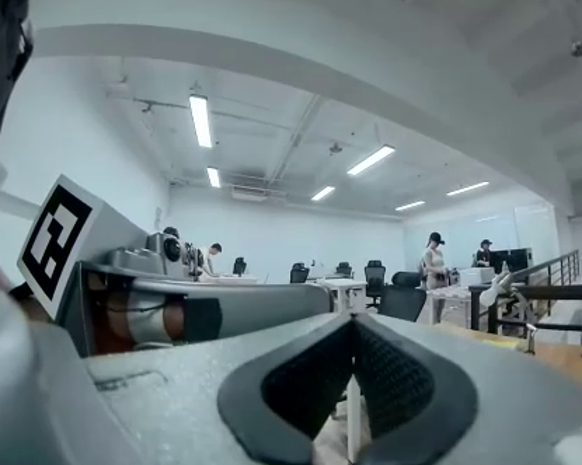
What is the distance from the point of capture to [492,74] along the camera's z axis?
141.8 cm

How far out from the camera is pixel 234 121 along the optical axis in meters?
3.407

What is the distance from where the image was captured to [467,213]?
473.7cm

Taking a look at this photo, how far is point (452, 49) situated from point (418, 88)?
1117mm

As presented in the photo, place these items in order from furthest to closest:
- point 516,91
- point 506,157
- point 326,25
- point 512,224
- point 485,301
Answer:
point 512,224
point 516,91
point 506,157
point 326,25
point 485,301

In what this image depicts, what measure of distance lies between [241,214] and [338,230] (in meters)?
2.828

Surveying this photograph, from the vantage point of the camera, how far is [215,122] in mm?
3452

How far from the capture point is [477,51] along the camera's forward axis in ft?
4.112

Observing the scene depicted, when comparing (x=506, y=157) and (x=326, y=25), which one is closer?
(x=326, y=25)

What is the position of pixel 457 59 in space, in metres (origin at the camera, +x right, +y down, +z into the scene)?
(1.494, -1.681, 1.195)

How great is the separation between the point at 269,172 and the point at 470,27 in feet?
16.888

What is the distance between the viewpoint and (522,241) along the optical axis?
10.346 feet

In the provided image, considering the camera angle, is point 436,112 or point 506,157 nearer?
point 436,112

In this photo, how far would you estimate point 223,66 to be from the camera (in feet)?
3.032

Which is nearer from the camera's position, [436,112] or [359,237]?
[436,112]

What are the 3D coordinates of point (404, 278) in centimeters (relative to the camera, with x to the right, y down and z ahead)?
(100.7, 44.6, 173.5)

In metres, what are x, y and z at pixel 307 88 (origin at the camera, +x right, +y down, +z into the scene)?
(0.053, -0.782, 1.016)

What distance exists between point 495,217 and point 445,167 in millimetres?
2022

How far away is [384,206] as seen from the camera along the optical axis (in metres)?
6.284

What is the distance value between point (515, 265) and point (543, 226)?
198.5cm

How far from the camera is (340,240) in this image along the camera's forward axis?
6.280m

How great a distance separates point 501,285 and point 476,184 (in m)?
5.231

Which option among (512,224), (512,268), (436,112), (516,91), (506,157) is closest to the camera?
(436,112)
